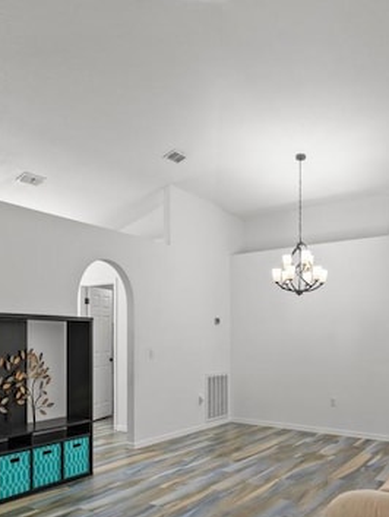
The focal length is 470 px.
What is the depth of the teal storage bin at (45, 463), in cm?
415.2
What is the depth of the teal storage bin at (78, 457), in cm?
443.8
